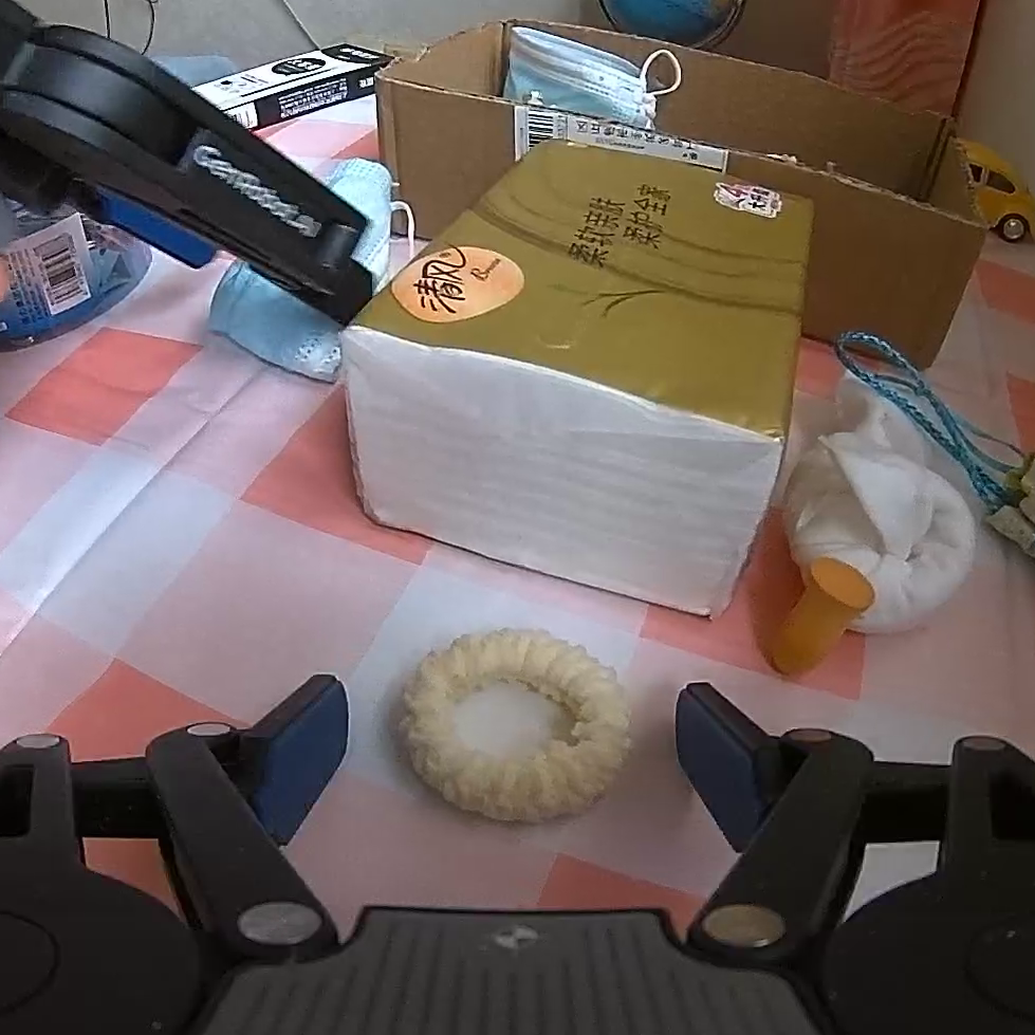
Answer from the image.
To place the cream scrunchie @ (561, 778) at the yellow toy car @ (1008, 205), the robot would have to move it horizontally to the right in the image.
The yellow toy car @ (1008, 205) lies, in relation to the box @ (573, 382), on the right side of it in the image.
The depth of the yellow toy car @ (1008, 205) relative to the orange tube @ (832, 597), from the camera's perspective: farther.
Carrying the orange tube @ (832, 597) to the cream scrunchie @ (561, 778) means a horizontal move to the left in the frame.
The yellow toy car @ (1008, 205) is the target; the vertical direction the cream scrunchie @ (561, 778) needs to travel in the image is up.
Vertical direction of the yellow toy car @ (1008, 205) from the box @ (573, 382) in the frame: up
